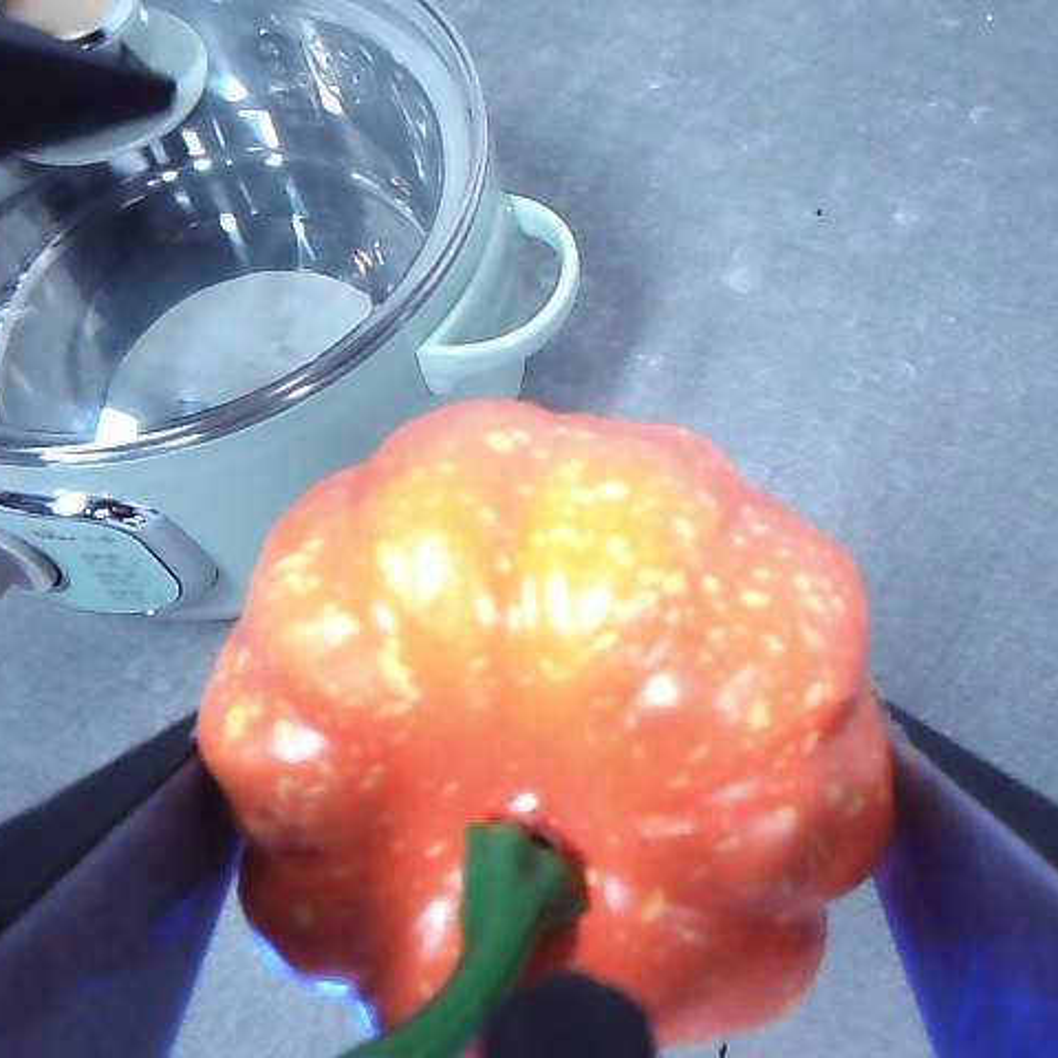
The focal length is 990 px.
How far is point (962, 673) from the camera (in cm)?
38.5
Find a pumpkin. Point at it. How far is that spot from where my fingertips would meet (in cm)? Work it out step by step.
Where the fingertips would meet: at (552, 717), depth ≈ 13.4 cm
Pumpkin: at (547, 730), depth ≈ 8.7 cm
Ahead = object depth - fingertip depth = 8.7 - 13.4 = -4.7 cm
Right of the fingertips ≈ 0.0 cm
Down from the fingertips ≈ -0.8 cm
Straight-line distance = sqrt(ahead^2 + right^2 + down^2) = sqrt((-4.7)^2 + 0.0^2 + (-0.8)^2) = 4.8 cm
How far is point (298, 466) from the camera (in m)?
0.32
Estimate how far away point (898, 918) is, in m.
0.10
